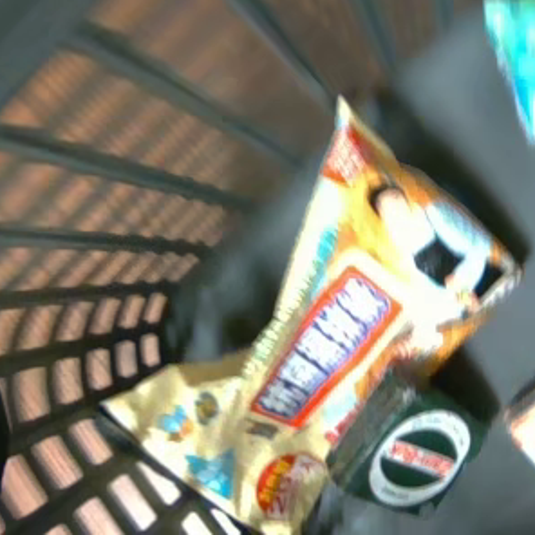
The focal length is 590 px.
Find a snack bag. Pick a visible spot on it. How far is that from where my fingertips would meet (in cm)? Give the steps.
Where the fingertips would meet: at (278, 419), depth ≈ 9.5 cm
Snack bag: at (398, 273), depth ≈ 28.5 cm
Ahead = object depth - fingertip depth = 28.5 - 9.5 = 19.0 cm
Right of the fingertips ≈ 5.6 cm
Down from the fingertips ≈ -0.4 cm
Distance = √(ahead² + right² + down²) = √(19.0² + 5.6² + (-0.4)²) = 19.8 cm
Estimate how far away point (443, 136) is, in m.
0.324
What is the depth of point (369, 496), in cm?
28.9
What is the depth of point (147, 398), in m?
0.287
